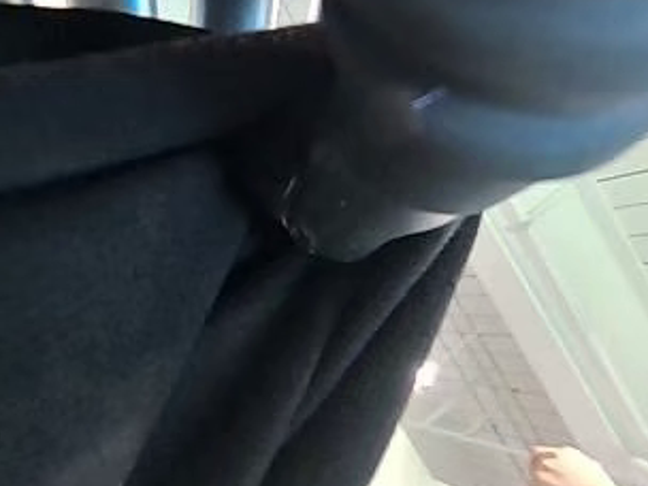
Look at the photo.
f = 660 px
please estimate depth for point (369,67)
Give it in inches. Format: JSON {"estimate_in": 3.2}
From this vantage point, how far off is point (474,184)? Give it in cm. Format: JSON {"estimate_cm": 9.6}
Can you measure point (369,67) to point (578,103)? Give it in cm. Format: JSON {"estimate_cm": 2.6}
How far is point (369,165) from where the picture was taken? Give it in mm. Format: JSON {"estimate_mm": 95}
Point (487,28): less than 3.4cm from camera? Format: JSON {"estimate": false}
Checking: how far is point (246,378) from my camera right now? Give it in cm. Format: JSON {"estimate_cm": 9.5}
